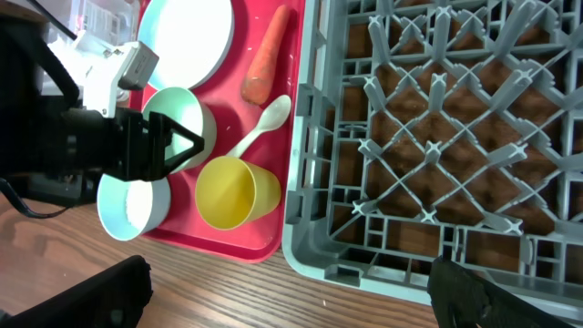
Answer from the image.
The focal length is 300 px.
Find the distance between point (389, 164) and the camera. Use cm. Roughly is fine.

Looks like 31 cm.

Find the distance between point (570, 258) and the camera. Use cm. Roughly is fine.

Looks like 25 cm.

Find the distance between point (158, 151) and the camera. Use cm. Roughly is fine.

Looks like 28 cm.

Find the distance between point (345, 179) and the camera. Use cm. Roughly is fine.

Looks like 33 cm.

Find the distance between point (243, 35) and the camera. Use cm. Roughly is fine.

Looks like 41 cm.

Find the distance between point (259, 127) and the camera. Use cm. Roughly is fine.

Looks like 38 cm.

